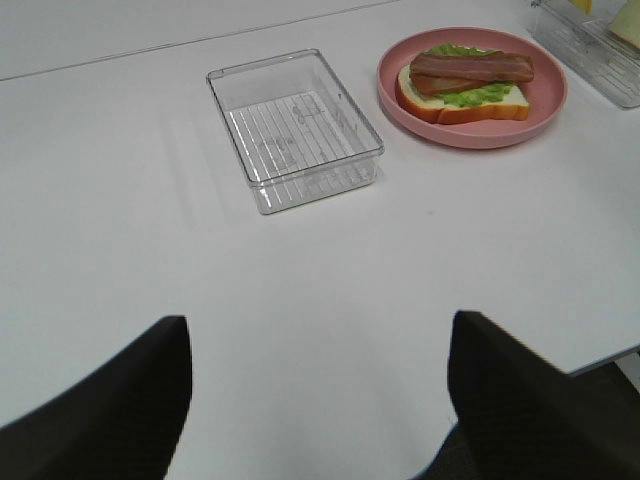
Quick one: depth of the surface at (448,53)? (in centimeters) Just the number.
59.3

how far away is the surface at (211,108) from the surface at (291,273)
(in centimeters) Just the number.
25.9

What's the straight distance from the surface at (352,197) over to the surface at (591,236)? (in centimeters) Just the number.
21.9

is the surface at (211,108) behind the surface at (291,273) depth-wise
Yes

